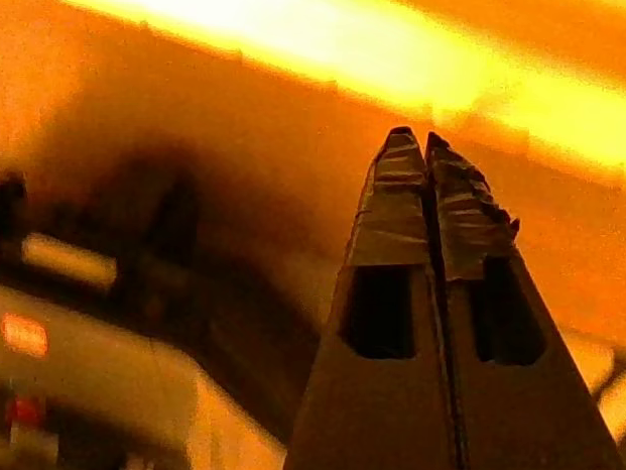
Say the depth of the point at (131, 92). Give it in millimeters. 608 millimeters
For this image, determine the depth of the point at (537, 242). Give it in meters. 0.615 meters
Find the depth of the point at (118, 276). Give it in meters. 0.461 meters
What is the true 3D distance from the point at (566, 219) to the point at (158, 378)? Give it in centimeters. 38.8 centimeters
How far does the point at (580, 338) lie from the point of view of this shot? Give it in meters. 0.659 meters
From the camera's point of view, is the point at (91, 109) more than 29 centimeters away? Yep
